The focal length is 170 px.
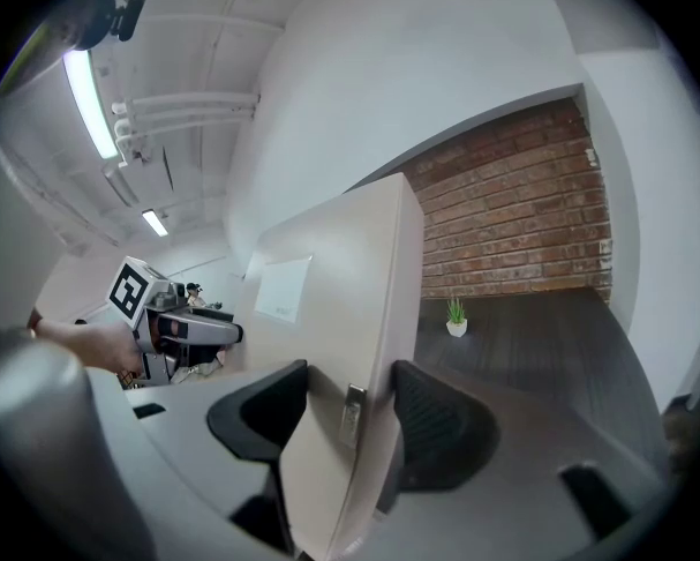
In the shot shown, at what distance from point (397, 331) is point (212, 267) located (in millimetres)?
4916

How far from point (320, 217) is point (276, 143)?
1.505m

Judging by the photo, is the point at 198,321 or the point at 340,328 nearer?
the point at 340,328

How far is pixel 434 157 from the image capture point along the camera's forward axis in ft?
1.957

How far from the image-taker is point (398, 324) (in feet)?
0.317

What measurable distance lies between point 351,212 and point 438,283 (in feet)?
2.677

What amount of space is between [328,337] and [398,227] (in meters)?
0.081

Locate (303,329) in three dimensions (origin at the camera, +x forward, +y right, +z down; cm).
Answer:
(11.6, -3.2, 3.4)

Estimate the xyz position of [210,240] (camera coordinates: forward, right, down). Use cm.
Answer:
(360.5, -349.8, -98.4)

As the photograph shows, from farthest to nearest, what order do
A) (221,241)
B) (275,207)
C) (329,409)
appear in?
1. (221,241)
2. (275,207)
3. (329,409)

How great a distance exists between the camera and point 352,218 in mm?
121

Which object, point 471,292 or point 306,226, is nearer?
point 306,226

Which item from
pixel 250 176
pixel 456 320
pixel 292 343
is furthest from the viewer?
pixel 250 176

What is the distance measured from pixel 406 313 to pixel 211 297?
484.0 cm

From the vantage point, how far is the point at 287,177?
3.756 feet

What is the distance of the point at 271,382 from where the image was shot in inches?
2.41

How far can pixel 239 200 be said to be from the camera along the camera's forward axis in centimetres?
218.8

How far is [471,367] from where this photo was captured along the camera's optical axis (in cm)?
37.2

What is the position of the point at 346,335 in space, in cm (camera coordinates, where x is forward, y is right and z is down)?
(9.8, -0.2, 3.2)

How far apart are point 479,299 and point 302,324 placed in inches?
31.75

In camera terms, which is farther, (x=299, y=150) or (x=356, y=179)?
(x=299, y=150)

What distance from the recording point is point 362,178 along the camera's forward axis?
0.736 metres

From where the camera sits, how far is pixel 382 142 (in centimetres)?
59.6
